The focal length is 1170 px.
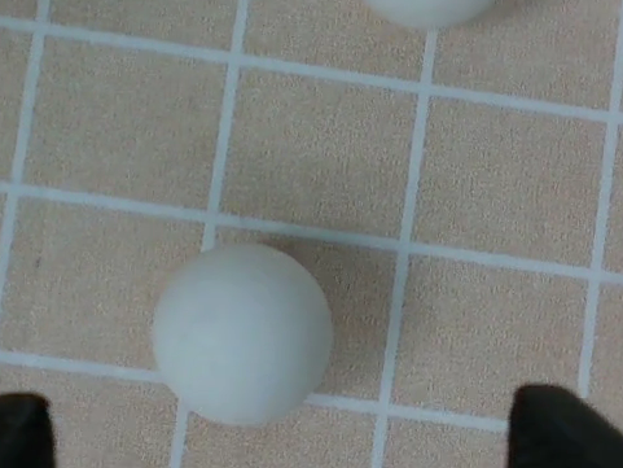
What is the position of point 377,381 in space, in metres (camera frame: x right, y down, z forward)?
(0.016, 0.036, 0.289)

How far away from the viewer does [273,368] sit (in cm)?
24.9

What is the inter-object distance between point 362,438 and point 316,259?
0.044 meters

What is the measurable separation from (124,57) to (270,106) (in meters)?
0.037

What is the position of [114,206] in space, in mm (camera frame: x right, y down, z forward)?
(-47, -7, 281)

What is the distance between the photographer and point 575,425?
0.347ft

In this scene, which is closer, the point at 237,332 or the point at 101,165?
the point at 237,332

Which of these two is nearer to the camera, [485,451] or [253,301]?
[253,301]

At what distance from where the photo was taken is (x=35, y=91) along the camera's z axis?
0.915ft

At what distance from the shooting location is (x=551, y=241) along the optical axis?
0.970 ft

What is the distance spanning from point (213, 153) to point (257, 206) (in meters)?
0.017

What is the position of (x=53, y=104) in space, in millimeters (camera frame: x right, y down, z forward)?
(-62, -31, 279)

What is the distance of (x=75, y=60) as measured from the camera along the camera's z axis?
28.0 cm

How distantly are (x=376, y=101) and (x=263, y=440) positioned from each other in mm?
87

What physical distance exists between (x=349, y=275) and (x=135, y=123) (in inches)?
2.52

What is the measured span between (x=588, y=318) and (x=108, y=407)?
0.120 meters

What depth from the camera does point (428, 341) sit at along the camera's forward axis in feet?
0.954

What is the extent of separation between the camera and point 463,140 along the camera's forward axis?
293mm

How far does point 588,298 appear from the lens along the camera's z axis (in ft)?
0.973

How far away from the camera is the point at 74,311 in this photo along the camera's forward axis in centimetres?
27.9

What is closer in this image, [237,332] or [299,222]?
[237,332]
